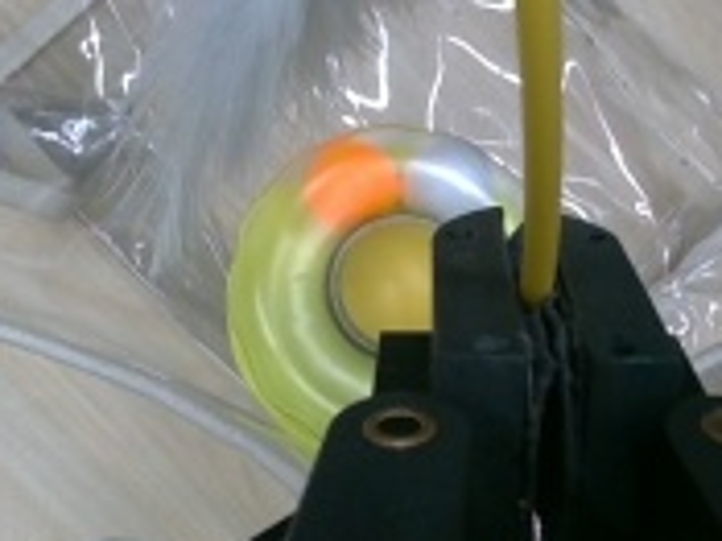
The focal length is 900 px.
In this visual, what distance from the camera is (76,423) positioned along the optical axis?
1.077ft

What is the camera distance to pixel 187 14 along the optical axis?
341 millimetres

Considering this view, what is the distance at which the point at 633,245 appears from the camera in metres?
0.36

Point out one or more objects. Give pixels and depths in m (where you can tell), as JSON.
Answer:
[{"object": "white feather", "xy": [224, 47], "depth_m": 0.343}, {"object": "orange ball", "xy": [348, 179]}]

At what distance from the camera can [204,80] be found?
0.34m

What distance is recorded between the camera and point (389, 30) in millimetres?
351

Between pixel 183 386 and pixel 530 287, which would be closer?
pixel 530 287

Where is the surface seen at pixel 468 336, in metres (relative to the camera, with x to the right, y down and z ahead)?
(0.010, 0.006, 0.084)

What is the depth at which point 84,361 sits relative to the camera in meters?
0.32

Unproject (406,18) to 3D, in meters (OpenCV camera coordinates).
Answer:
(0.018, -0.100, 0.352)

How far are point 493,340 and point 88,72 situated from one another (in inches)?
11.24

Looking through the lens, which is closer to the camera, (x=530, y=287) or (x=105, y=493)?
(x=530, y=287)

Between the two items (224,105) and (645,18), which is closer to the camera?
(224,105)

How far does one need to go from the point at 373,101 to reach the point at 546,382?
0.27m

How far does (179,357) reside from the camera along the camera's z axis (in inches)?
13.14

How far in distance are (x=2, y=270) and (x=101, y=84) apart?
7.5 cm

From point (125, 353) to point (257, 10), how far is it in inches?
5.40

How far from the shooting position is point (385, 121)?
0.35 metres
